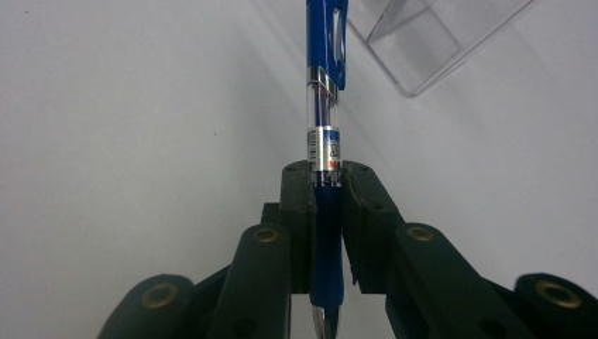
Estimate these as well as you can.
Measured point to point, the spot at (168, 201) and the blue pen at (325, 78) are 9.7 centimetres apart.
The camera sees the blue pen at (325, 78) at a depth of 9.0 centimetres.
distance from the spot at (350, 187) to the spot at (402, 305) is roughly 3.3 centimetres
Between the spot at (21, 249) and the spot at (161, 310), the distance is 12.1 centimetres.
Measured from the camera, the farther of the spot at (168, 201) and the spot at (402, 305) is the spot at (168, 201).
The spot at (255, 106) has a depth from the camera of 16.2 centimetres.
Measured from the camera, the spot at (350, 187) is 8.7 centimetres away.
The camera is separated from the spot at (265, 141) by 15.8 centimetres.
